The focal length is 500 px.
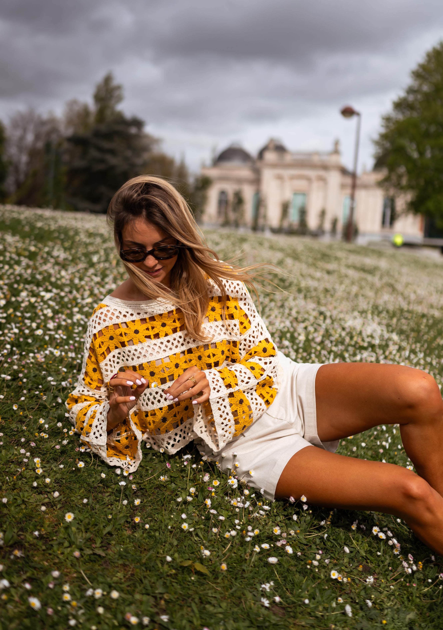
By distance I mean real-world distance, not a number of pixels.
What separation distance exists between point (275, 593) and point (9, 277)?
4547mm

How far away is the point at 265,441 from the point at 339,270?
35.2 feet

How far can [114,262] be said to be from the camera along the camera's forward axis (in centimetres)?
767

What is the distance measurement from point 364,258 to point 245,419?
53.9 ft

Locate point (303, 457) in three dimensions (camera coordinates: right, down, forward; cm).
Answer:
(45, 77, 272)

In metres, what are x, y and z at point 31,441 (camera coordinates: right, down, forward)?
(-1.23, 0.82, 3.22)

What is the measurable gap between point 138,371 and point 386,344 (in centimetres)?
457

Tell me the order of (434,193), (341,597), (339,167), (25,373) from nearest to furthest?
(341,597) < (25,373) < (434,193) < (339,167)

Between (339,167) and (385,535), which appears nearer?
(385,535)

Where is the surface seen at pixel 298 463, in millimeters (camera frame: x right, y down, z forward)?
(419, 808, 2719)

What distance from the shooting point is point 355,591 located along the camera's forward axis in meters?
2.51

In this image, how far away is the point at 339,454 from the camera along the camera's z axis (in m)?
3.61

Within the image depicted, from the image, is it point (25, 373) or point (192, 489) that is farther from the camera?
point (25, 373)

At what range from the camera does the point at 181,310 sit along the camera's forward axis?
298 centimetres

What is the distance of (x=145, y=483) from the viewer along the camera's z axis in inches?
120

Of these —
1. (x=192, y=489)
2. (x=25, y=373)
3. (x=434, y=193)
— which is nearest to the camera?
(x=192, y=489)

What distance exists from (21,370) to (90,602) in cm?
229

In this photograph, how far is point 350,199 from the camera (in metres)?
59.2

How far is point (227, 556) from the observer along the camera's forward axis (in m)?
2.56

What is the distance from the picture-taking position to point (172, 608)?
2.20 meters

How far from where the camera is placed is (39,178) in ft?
129

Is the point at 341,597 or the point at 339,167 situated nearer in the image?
the point at 341,597

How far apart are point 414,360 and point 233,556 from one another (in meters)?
4.24
